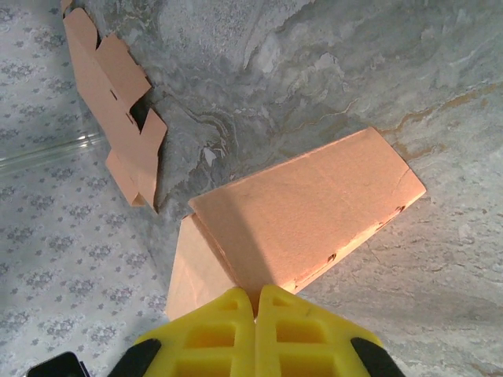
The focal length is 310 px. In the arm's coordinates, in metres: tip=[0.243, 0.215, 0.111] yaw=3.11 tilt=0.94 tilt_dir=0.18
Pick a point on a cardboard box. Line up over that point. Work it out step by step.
Cardboard box: pixel (277, 227)
Going straight down, the gripper lands at: (316, 263)
Gap right in the picture: about -0.016 m
Gap up in the picture: about 0.007 m
Picture right, in the arm's axes = (cos(yaw), sin(yaw)) = (cos(3.11), sin(3.11)) = (-1.000, 0.032)
Picture up, in the arm's axes = (-sin(yaw), cos(yaw)) = (-0.032, -1.000)
Move = gap right * picture right + gap up * picture up = -0.016 * (-1.000, 0.032) + 0.007 * (-0.032, -1.000) = (0.016, -0.008) m
Goal = tip + move = (0.243, 0.215) + (0.016, -0.008) = (0.259, 0.207) m
Length of the move = sqrt(0.016^2 + (-0.008)^2) = 0.018 m
Lined up already (within 0.02 m)? 0.018 < 0.02, so yes
